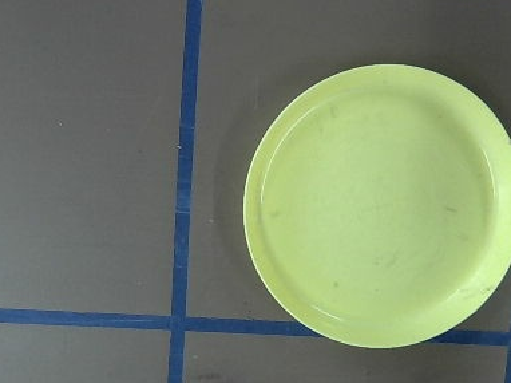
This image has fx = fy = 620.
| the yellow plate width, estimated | 187 millimetres. |
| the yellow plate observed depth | 419 millimetres. |
